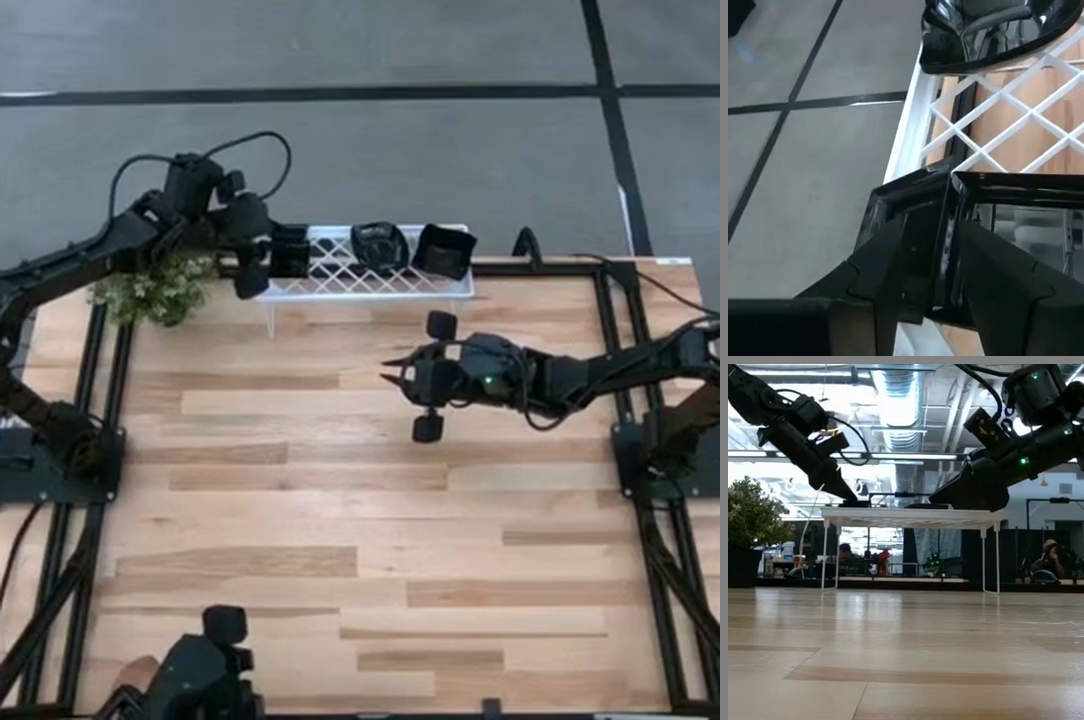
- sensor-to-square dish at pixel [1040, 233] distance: 4.9 inches
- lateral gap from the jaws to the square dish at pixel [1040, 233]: 1.7 inches to the right
